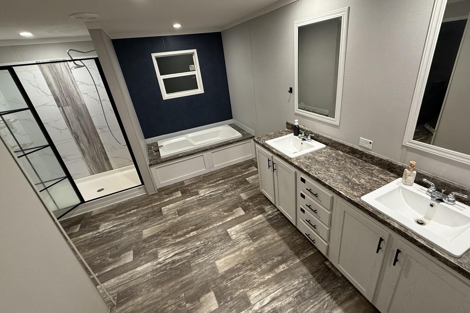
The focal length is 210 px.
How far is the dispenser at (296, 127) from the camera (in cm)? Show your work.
Edge pixels: (296, 119), (296, 136)
Actual span ≈ 20.6 cm
Apparent span = 136 − 119 = 17 px
Depth = focal length × actual span / apparent span = 210 × 20.6 / 17 = 254.5 cm
